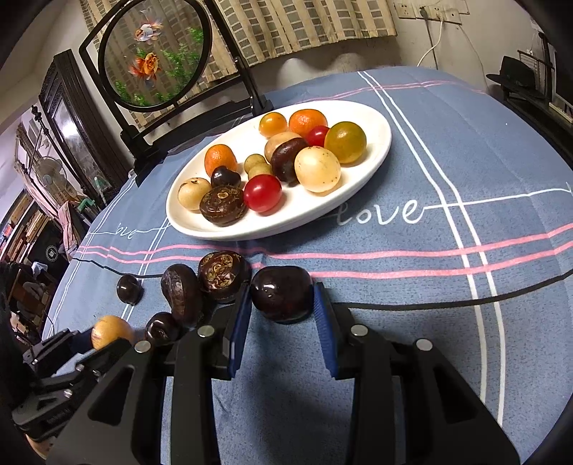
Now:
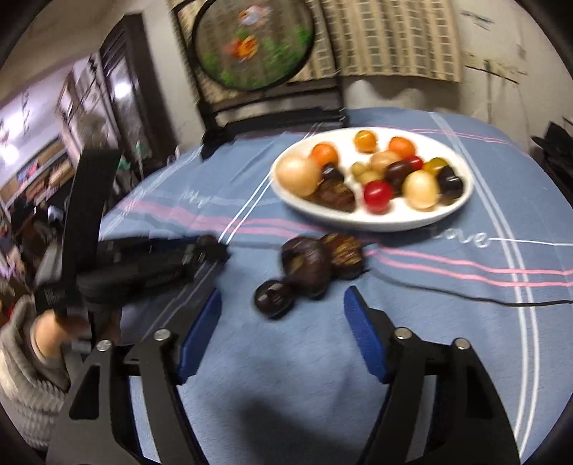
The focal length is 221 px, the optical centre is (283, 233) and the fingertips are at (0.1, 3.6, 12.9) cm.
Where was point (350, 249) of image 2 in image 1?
[223, 269]
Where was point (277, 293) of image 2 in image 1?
[160, 328]
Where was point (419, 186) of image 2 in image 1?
[307, 167]
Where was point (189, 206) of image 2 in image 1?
[120, 242]
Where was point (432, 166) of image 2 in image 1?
[335, 134]
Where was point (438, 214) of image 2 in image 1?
[337, 195]
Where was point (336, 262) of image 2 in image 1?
[207, 287]
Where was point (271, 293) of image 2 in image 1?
[156, 329]
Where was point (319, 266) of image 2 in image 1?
[184, 297]
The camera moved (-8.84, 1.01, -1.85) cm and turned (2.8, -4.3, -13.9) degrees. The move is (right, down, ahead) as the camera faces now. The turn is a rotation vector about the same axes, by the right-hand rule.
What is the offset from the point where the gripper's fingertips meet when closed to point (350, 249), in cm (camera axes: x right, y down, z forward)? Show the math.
In image 1: (223, 269)
Lens distortion: small
Corrected for the turn = (223, 269) rotated by (-2.8, 4.3, 13.9) degrees = (232, 266)
Disparity in x = 232 - 350 = -118 px
Pixels from centre = 232 - 283 = -51 px
Depth = (focal length × move right - pixels from centre × move ahead) / disparity = (221 × (-8.84) - (-51) × (-1.85)) / (-118) = (-1953.64 - 94.35) / (-118) = -2047.99 / (-118) = 17.4 cm
Right of the camera ≈ 5.4 cm
Down from the camera ≈ 1.3 cm
From the fingertips = (right, down, depth) - fingertips = (5.4, 1.3, 17.4) - (0.1, 3.6, 12.9) = (5.3, -2.3, 4.5) cm
Between the fingers? no
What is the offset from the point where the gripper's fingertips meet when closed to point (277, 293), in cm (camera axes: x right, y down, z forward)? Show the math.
In image 1: (160, 328)
Lens distortion: too large to triangulate
Depth ≈ 15.2 cm
Right of the camera = (x - centre x) × depth / focal length = (277 - 283) × 15.2 / 221 = -0.4 cm
Down from the camera = (y - centre y) × depth / focal length = (293 - 233) × 15.2 / 221 = 4.1 cm
From the fingertips = (right, down, depth) - fingertips = (-0.4, 4.1, 15.2) - (0.1, 3.6, 12.9) = (-0.5, 0.5, 2.3) cm
Between the fingers? no
